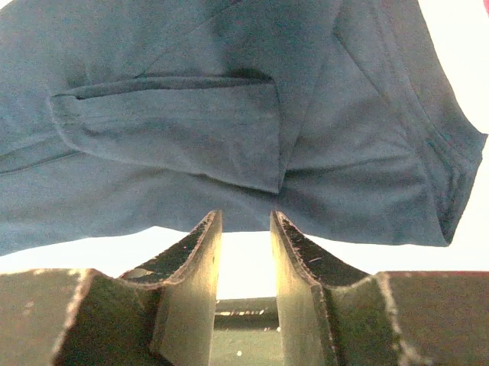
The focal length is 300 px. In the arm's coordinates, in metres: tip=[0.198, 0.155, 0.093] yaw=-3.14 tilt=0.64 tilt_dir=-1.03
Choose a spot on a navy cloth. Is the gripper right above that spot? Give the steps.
Navy cloth: at (160, 113)
Where the gripper would land: (280, 171)
Error right in the picture ≈ -0.092 m
Error up in the picture ≈ 0.036 m
Picture right, in the arm's axes = (cos(yaw), sin(yaw)) = (cos(-3.14), sin(-3.14)) = (-1.000, -0.002)
Picture up, in the arm's axes = (-sin(yaw), cos(yaw)) = (0.002, -1.000)
Move = error right * picture right + error up * picture up = -0.092 * (-1.000, -0.002) + 0.036 * (0.002, -1.000) = (0.092, -0.036) m
New position = tip + move = (0.198, 0.155) + (0.092, -0.036) = (0.290, 0.119) m
Distance to move = sqrt(0.092^2 + (-0.036)^2) = 0.099 m
Lined up (within 0.02 m)? 0.099 >= 0.02, so no
